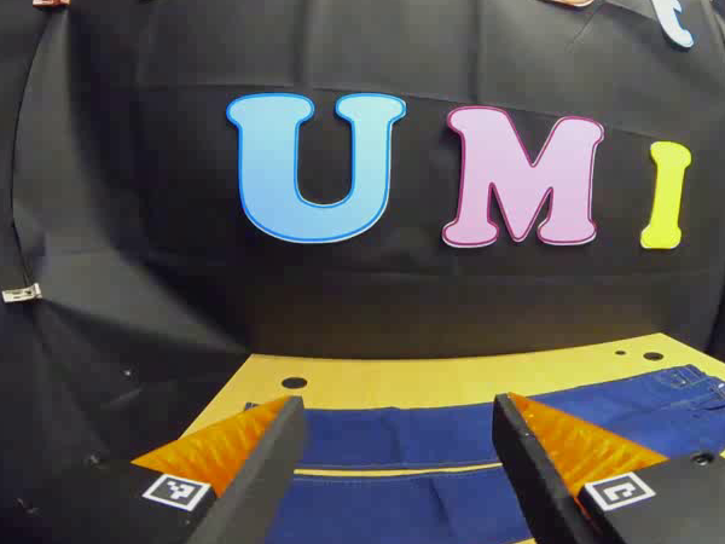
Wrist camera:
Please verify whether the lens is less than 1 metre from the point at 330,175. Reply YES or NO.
YES

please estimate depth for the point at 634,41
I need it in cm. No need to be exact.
approximately 61 centimetres

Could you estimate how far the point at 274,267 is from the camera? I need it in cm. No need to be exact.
approximately 78 centimetres

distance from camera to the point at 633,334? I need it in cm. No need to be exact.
approximately 91 centimetres

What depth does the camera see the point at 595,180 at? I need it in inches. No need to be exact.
approximately 29 inches

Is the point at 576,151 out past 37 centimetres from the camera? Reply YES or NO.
YES

